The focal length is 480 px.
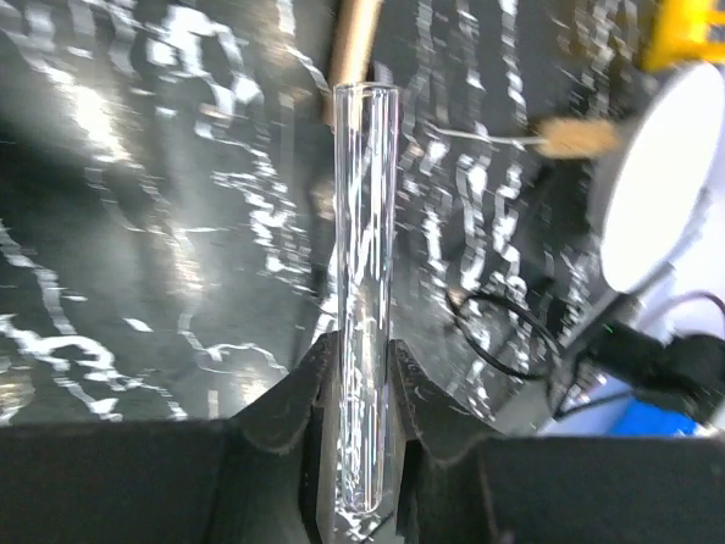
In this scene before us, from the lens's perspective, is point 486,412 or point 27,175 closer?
point 27,175

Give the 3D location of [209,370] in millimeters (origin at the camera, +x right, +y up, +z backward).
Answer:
(-75, -48, -234)

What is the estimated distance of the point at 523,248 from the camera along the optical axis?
38.7 cm

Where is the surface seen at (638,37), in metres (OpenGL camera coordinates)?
(0.225, 0.192, -0.384)

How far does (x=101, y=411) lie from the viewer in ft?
0.67

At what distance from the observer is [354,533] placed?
15.04 inches

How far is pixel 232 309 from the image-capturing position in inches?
9.05

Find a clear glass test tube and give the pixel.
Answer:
(365, 270)

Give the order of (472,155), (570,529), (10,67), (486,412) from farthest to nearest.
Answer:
(486,412)
(472,155)
(10,67)
(570,529)

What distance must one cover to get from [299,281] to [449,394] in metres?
0.17

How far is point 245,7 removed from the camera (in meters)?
0.18

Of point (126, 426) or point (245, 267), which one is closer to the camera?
point (126, 426)

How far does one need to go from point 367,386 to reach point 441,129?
182 mm

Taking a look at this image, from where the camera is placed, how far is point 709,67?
39.2cm

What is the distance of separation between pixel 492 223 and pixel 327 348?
0.819ft

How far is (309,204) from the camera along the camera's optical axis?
23.7 centimetres

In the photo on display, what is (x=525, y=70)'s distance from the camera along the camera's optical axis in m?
0.31

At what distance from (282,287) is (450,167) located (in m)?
0.13
